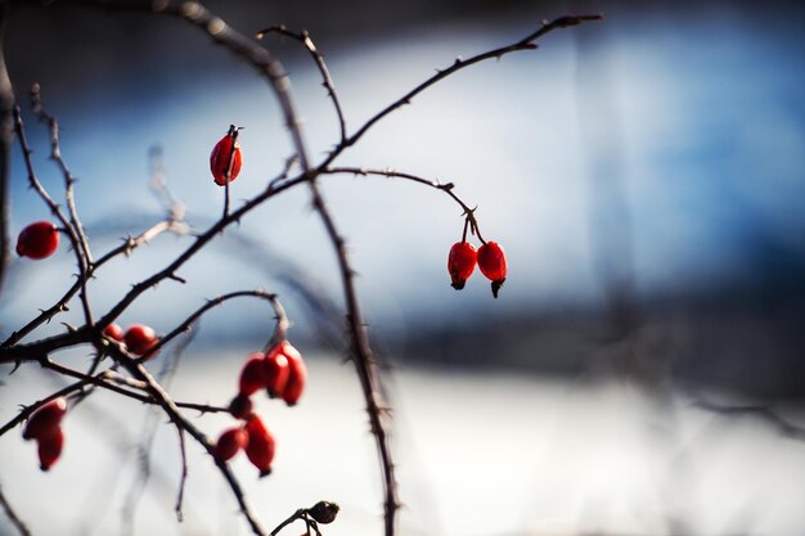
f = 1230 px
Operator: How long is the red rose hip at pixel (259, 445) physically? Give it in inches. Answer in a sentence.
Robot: The longest side of the red rose hip at pixel (259, 445) is approximately 0.8 inches.
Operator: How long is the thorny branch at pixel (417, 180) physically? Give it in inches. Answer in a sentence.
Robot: The longest side of the thorny branch at pixel (417, 180) is approximately 1.8 inches.
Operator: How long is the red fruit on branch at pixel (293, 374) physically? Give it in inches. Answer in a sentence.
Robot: The longest side of the red fruit on branch at pixel (293, 374) is approximately 0.8 inches.
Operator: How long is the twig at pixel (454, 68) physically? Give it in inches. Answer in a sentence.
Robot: The longest side of the twig at pixel (454, 68) is approximately 3.6 inches.
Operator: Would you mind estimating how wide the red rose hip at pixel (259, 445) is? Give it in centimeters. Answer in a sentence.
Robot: To grasp the red rose hip at pixel (259, 445), the gripper must open about 0.9 centimeters.
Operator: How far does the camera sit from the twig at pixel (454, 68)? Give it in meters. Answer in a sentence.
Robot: Seen from the camera, the twig at pixel (454, 68) lies at a depth of 0.348 meters.
